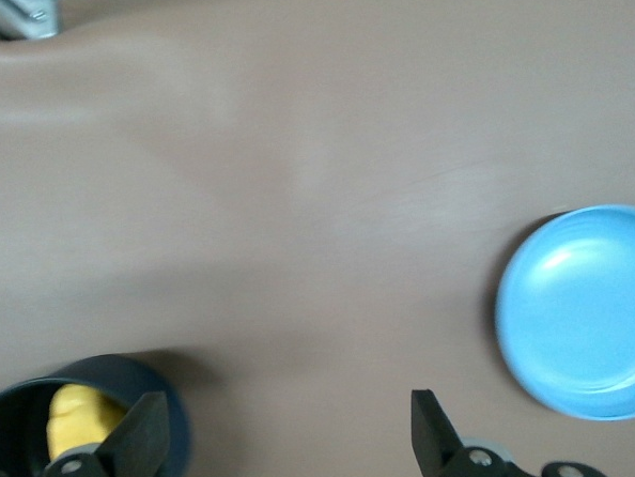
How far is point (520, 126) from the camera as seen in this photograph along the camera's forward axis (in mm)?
398

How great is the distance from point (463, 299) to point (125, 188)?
0.338m

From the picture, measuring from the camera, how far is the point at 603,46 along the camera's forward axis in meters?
0.399

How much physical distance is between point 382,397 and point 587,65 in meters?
0.376

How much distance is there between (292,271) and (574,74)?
0.331m

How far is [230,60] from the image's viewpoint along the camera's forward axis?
1.285ft

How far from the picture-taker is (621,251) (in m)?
0.395

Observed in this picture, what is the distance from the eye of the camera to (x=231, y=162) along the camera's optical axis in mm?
391

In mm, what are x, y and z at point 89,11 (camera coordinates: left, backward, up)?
(214, -388, 213)

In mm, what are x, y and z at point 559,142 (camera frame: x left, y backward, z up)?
(-234, -399, 93)

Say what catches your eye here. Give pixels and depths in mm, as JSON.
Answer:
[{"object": "plate", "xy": [583, 311], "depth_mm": 394}, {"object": "potato", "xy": [84, 420], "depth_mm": 343}]

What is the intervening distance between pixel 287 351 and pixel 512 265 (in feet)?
0.739

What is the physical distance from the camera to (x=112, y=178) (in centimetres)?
38.7

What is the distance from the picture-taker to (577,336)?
15.50 inches

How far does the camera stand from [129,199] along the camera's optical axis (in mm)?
388
